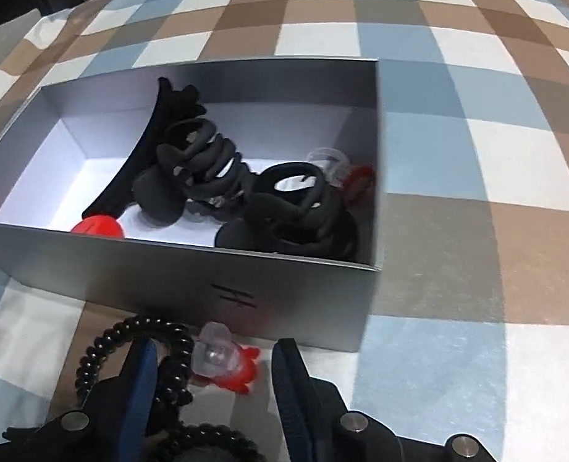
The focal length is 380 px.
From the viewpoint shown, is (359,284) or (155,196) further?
(155,196)

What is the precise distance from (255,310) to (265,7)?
1.030 feet

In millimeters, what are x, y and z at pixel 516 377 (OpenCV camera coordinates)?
(95, 55, 124)

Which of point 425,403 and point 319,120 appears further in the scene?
point 319,120

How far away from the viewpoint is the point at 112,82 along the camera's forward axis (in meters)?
0.17

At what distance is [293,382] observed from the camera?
0.09m

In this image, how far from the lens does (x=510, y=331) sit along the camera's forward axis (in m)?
0.13

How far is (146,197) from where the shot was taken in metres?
0.17

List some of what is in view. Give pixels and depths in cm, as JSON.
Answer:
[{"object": "open grey box", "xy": [144, 265], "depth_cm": 11.2}]

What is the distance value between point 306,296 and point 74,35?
461 mm

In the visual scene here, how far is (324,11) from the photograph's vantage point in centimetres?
30.3

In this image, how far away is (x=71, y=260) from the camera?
0.12m

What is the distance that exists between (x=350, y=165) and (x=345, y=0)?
22.9 centimetres

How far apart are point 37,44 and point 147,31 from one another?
19.0 cm

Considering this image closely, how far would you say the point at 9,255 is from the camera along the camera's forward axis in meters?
0.14

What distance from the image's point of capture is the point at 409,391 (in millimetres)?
128

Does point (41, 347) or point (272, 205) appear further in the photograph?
point (41, 347)

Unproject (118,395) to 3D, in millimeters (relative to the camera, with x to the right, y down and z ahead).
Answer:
(-39, 40, 80)
